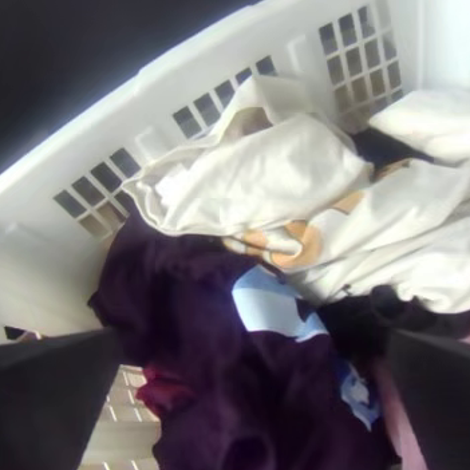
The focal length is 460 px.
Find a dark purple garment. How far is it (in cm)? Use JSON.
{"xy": [268, 454], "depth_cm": 27.4}
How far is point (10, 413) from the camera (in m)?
0.06
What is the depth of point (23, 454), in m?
0.06
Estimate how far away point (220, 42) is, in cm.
35.0
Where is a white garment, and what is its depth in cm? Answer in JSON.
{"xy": [272, 165], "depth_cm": 38.3}
